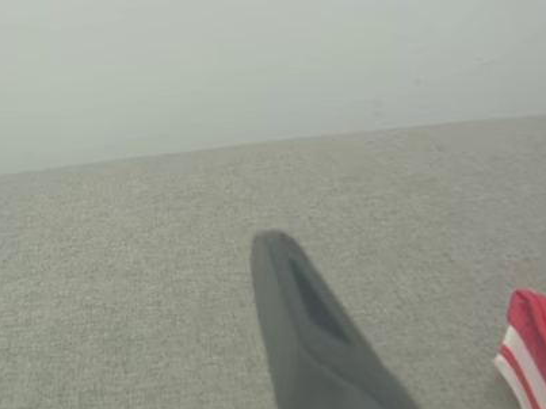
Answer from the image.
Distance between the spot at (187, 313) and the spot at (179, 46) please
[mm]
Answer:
About 398 millimetres
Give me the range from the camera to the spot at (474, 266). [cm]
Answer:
About 34.6 centimetres
